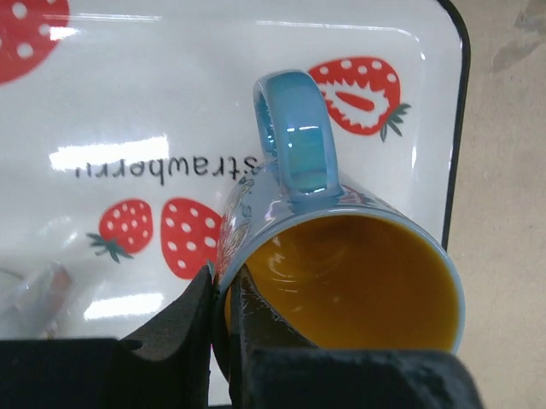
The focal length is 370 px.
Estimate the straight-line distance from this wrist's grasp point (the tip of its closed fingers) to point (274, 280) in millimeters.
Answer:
59

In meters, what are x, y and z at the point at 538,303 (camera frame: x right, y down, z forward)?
(0.198, 0.074, 0.286)

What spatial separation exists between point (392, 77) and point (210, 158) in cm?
12.1

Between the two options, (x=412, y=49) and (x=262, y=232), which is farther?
(x=412, y=49)

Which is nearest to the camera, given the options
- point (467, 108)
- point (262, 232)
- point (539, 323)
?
point (262, 232)

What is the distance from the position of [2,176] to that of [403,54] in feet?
0.812

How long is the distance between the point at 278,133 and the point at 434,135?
154 mm

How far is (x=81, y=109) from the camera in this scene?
0.658 ft

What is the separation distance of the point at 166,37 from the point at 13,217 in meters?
0.139

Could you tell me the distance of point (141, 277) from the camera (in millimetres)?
226

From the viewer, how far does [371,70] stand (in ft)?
0.739

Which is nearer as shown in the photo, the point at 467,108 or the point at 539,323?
the point at 467,108

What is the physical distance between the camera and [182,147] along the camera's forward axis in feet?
0.706

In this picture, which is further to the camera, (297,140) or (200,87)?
(200,87)

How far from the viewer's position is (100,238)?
0.217 metres

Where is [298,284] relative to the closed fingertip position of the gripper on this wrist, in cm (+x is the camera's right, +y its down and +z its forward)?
(3.2, 1.7, 5.3)

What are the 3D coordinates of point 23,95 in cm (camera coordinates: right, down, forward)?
(-13.9, -6.1, 19.3)

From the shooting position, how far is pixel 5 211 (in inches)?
8.00

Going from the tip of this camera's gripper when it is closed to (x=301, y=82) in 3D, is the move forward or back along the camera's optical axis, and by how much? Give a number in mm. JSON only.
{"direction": "back", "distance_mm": 25}

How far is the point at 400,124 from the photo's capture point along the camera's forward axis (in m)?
0.235

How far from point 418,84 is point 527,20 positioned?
0.083 m

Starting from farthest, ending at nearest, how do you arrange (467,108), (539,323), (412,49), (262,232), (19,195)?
(539,323)
(467,108)
(412,49)
(19,195)
(262,232)

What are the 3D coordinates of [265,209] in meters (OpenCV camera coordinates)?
(-0.003, 0.002, 0.134)

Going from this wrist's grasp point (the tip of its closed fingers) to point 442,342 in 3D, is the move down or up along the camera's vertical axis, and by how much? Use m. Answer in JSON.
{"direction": "down", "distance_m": 0.024}

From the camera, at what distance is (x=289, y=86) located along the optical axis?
0.120 meters

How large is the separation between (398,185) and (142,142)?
16.2 centimetres

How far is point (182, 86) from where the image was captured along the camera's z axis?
20.8cm
